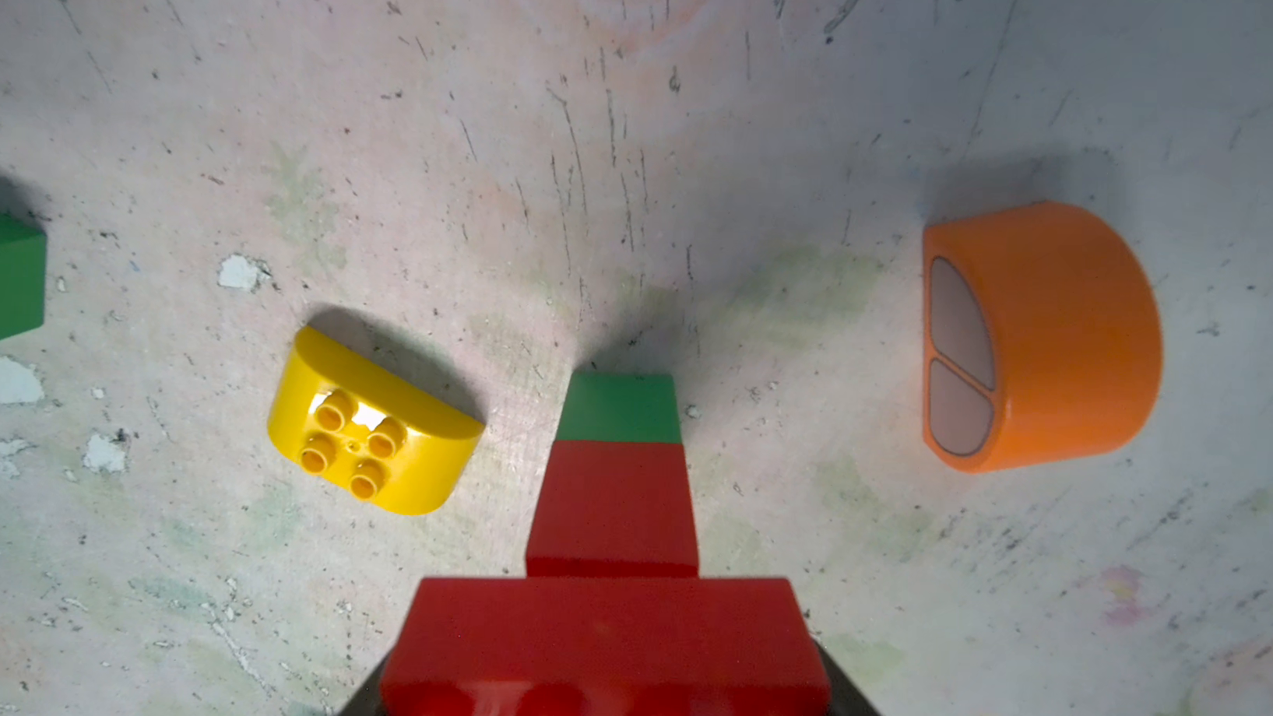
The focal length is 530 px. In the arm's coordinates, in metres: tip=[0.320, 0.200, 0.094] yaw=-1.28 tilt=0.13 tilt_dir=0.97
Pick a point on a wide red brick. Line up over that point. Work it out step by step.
Wide red brick: at (605, 647)
Going straight down, the gripper lands at: (614, 429)
Gap right in the picture: about 0.003 m
Gap up in the picture: about 0.024 m (as if seen from straight overhead; perspective puts the point's pixel below the landing spot)
Picture right, in the arm's axes = (cos(yaw), sin(yaw)) = (cos(-1.28), sin(-1.28)) = (0.287, -0.958)
Picture up, in the arm's axes = (-sin(yaw), cos(yaw)) = (0.958, 0.287)
Move = gap right * picture right + gap up * picture up = 0.003 * (0.287, -0.958) + 0.024 * (0.958, 0.287) = (0.024, 0.004) m
Goal = tip + move = (0.320, 0.200) + (0.024, 0.004) = (0.344, 0.204) m
Length of the move = sqrt(0.024^2 + 0.004^2) = 0.024 m
Lined up already (within 0.02 m)? 0.024 >= 0.02, so no
